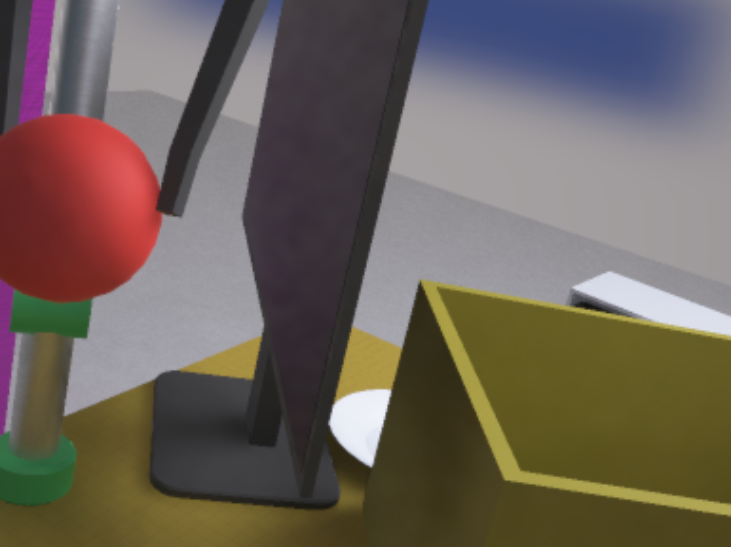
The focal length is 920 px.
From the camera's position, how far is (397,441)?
741 mm

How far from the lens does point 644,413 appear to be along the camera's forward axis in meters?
0.815

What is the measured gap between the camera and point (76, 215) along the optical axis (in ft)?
1.007

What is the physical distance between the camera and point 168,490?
0.776 metres

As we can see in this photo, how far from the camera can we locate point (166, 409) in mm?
893

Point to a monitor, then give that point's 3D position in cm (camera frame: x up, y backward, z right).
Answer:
[310,207], at (4.9, -68.5, -4.2)

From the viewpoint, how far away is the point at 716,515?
0.505 metres

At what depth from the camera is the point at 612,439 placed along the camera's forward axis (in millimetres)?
822
